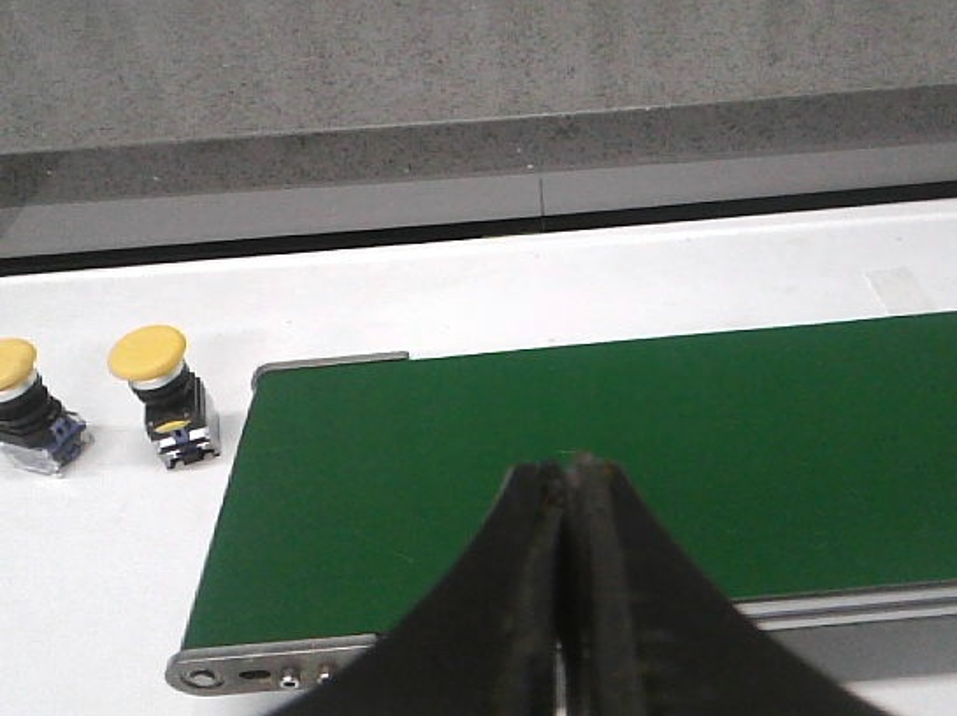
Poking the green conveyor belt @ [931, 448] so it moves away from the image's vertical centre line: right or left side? Left.
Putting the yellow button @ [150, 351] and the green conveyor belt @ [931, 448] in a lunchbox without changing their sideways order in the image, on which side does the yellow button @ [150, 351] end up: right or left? Left.
